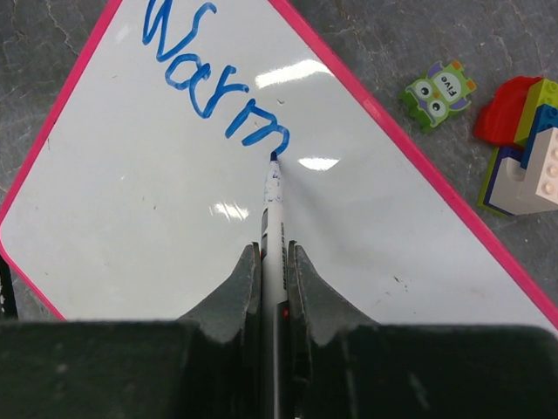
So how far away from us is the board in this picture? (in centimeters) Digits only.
18.1
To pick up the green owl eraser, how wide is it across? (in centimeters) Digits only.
4.6
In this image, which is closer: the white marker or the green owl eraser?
white marker
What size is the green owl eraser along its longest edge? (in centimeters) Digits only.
6.8
